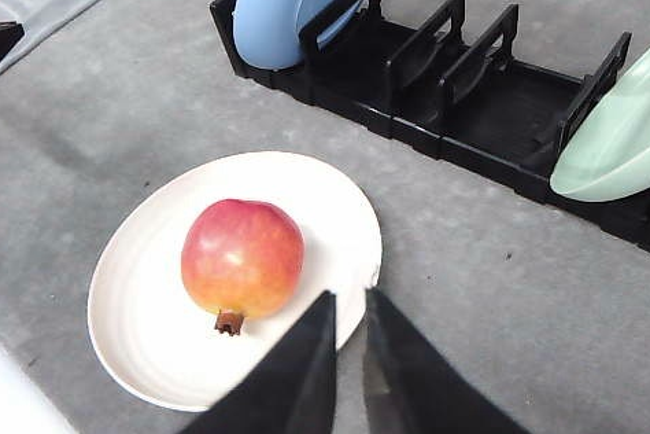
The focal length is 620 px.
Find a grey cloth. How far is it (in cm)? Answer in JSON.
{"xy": [634, 359], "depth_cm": 35.7}
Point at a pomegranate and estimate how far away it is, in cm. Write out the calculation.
Location: (244, 245)
Edges: (192, 298), (292, 219)
Size in the image = √((292 - 192)² + (298 - 219)²) = 127 px
Physical size ≈ 7.8 cm
Depth = focal length × physical size / size in the image = 620 × 7.8 / 127 = 38.1 cm
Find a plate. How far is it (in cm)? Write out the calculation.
Location: (159, 345)
Edges: (92, 338), (371, 209)
Size in the image = √((371 - 92)² + (338 - 209)²) = 307 px
Physical size ≈ 20.3 cm
Depth = focal length × physical size / size in the image = 620 × 20.3 / 307 = 41.0 cm
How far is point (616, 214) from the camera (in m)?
0.40
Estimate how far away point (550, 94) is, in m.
0.51
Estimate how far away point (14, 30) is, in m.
0.47
